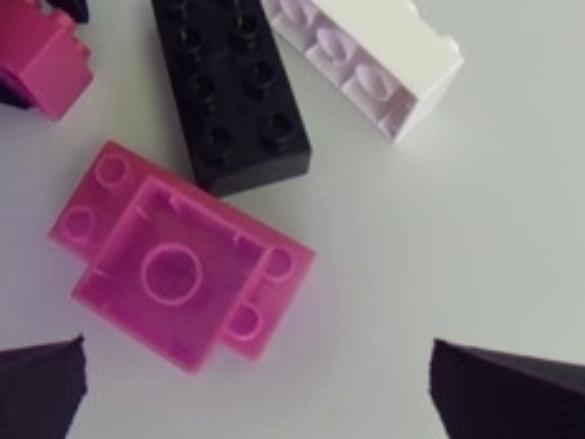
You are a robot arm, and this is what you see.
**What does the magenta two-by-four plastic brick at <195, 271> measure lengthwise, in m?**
0.060 m

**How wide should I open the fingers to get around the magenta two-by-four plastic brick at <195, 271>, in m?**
0.033 m

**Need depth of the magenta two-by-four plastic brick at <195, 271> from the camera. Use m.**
0.120 m

